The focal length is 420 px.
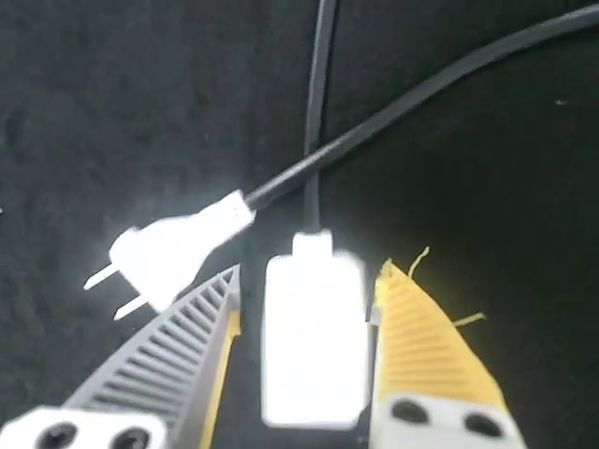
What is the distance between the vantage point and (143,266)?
0.11 metres

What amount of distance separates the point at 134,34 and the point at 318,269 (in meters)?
0.08

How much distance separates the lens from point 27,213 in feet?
0.41

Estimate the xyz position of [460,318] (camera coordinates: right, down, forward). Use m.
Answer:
(0.054, 0.031, 0.133)

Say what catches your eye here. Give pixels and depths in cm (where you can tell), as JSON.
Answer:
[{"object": "white rectangular outlet socket", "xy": [314, 347]}, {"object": "loose white two-prong plug", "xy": [173, 253], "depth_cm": 11.2}]

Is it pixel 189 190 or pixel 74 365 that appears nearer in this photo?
pixel 189 190

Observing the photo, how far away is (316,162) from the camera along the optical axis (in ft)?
0.37

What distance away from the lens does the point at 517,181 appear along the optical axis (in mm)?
118

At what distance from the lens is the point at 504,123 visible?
11.2 centimetres

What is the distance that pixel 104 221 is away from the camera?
123 millimetres

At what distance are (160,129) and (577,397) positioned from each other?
6.23 inches

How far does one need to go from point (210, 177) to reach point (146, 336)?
45 millimetres

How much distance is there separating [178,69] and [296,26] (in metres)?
0.03

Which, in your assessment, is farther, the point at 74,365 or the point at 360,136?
the point at 74,365

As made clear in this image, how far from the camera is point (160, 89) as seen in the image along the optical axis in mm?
112

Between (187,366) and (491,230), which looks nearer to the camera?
(187,366)

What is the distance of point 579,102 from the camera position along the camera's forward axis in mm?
108

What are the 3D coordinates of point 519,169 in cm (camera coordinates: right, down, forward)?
(6.3, -1.3, 11.7)
